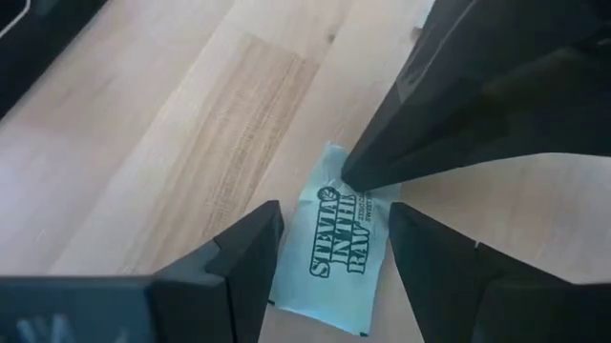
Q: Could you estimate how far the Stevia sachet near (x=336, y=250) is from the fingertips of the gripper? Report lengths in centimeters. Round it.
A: 1 cm, roughly.
